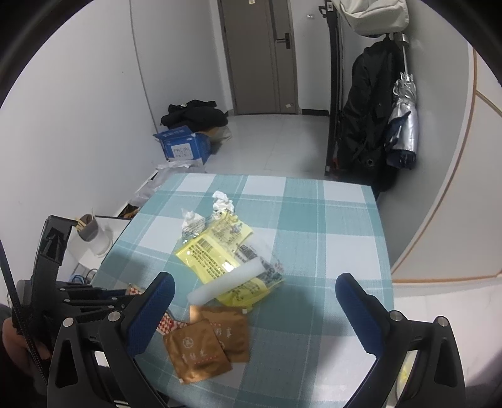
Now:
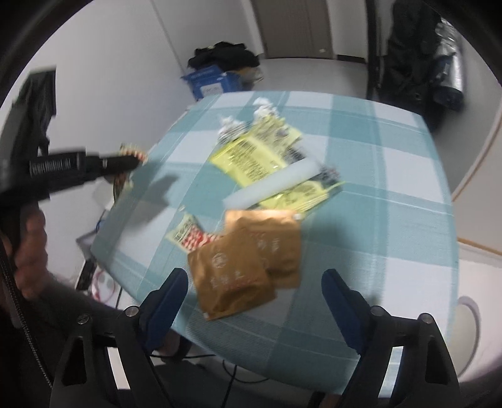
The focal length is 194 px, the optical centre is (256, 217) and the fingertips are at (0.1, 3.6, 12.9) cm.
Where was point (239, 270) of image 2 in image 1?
[202, 350]
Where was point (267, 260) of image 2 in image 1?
[223, 343]
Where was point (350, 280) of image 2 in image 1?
[289, 355]
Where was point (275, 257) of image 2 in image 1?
[229, 341]
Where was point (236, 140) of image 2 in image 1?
[196, 237]
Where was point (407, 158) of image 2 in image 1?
[349, 242]
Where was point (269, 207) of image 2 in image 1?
[223, 302]
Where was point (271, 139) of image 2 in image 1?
[226, 237]
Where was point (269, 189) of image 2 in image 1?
[222, 287]
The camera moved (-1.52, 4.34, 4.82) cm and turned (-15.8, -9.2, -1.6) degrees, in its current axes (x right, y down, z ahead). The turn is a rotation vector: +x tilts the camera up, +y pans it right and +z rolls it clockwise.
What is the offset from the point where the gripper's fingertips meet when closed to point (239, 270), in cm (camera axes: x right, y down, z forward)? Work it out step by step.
Same point in image 1: (202, 350)
Lens distortion: too large to triangulate
Estimated depth ≈ 14.4 cm
Right of the camera ≈ -1.3 cm
Down from the camera ≈ 4.1 cm
From the fingertips = (right, down, depth) − fingertips = (-1.3, 4.1, 14.4) − (0.1, 3.6, 12.9) = (-1.4, 0.5, 1.5) cm
If I closed now, would that point be between the fingertips? maybe
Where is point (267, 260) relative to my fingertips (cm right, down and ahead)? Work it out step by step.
Same point in image 1: (223, 343)
Lens distortion: too large to triangulate
Estimated depth ≈ 14.6 cm
Right of the camera = (x − centre x) × depth ÷ focal length = (267 − 256) × 14.6 ÷ 194 = 0.8 cm
Down from the camera = (y − centre y) × depth ÷ focal length = (260 − 217) × 14.6 ÷ 194 = 3.2 cm
From the fingertips = (right, down, depth) − fingertips = (0.8, 3.2, 14.6) − (0.1, 3.6, 12.9) = (0.7, -0.4, 1.7) cm
If I closed now, would that point be between the fingertips? no
